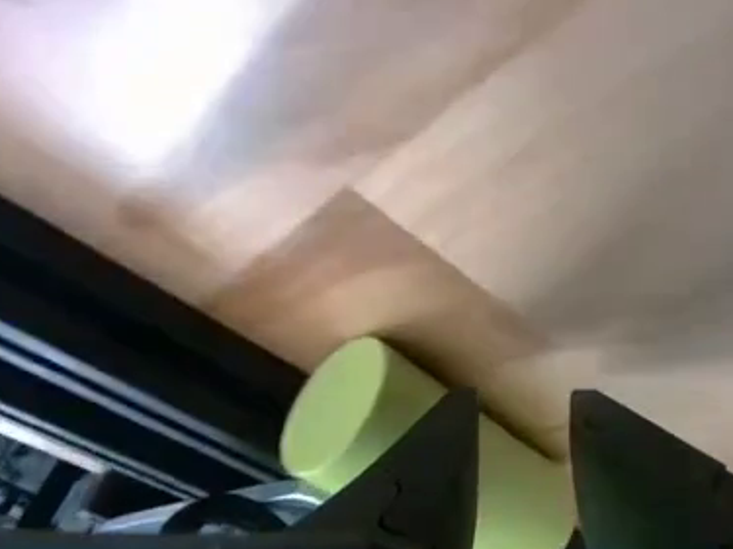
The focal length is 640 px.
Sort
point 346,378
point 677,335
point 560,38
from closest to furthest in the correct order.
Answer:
1. point 560,38
2. point 677,335
3. point 346,378

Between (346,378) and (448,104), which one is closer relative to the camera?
(448,104)

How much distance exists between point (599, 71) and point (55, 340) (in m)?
0.11

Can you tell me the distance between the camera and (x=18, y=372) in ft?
0.53

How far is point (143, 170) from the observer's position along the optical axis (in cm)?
10.6

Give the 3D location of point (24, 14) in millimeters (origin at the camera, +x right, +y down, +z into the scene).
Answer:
(-43, -33, 88)

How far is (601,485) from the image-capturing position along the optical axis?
0.261 ft

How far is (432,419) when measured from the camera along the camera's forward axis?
0.09m

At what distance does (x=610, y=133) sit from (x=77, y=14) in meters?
0.07

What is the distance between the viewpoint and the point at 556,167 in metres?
0.08

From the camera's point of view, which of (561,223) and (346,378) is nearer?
(561,223)

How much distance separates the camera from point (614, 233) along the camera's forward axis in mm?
84

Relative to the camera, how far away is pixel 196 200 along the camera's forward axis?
0.11m

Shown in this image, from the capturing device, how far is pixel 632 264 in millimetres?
87

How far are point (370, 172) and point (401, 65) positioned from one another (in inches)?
0.73

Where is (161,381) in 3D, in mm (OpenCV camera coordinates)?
(-41, 22, 131)

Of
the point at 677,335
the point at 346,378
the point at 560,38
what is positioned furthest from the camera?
the point at 346,378

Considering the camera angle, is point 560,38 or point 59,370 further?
point 59,370

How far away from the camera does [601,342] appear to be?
0.10 meters

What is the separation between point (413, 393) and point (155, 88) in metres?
0.06

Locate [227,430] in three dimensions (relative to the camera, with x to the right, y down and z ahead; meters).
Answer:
(-0.029, 0.033, 0.135)

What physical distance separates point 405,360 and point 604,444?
0.157 ft

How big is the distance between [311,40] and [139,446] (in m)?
0.12
